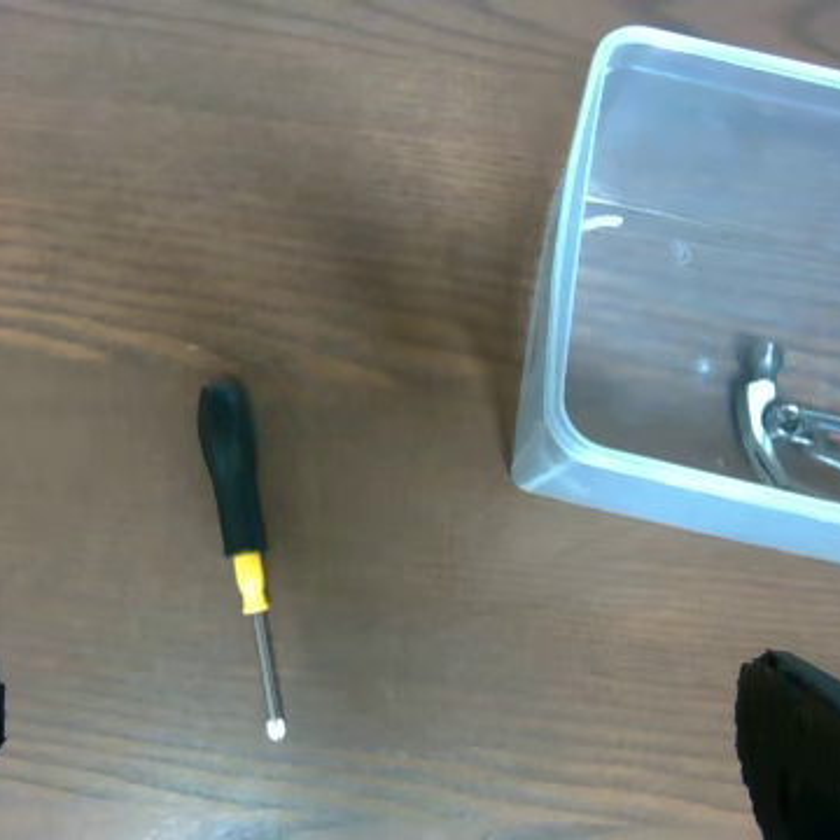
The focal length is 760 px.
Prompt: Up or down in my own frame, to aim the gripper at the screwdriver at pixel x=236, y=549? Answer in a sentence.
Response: To aim directly at the screwdriver at pixel x=236, y=549, the end effector must shift, in its own frame, down.

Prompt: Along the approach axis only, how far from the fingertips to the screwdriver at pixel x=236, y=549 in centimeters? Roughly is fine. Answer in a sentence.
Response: I'd say 19 centimetres.

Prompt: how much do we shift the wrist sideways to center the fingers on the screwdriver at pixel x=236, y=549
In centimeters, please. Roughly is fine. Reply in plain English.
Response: 5 centimetres to the left to line up with the screwdriver at pixel x=236, y=549.

